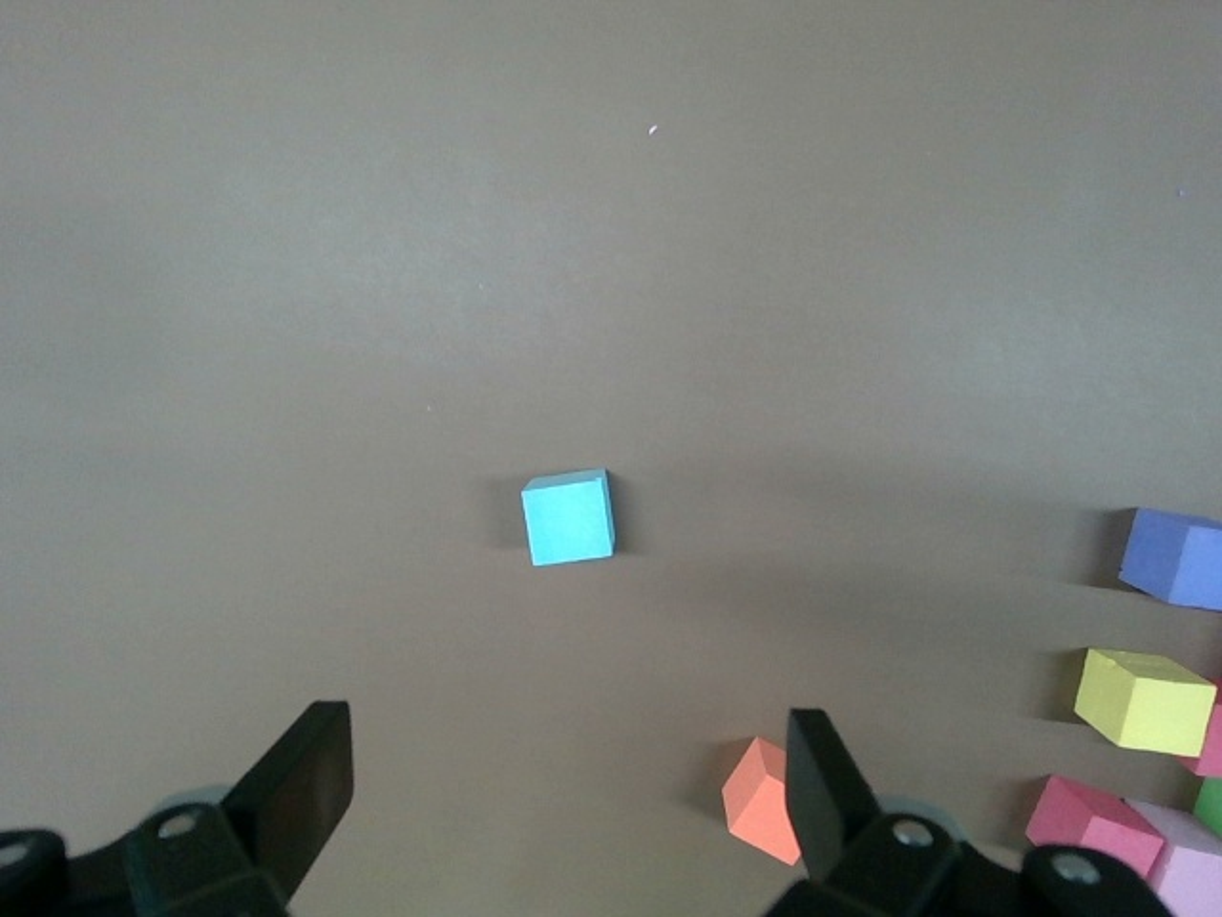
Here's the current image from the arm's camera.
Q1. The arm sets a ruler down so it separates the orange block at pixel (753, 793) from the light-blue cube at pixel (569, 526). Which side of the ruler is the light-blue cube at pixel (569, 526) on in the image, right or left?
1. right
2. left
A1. 2

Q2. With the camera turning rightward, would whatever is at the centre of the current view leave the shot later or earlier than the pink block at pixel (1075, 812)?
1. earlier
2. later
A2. 1

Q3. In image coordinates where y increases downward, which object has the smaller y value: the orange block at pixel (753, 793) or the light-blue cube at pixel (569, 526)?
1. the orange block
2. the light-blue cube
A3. 2

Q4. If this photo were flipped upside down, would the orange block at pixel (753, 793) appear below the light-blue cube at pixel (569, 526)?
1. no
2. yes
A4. 1

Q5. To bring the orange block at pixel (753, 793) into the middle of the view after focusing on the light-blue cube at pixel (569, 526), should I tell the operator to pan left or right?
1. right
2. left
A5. 1

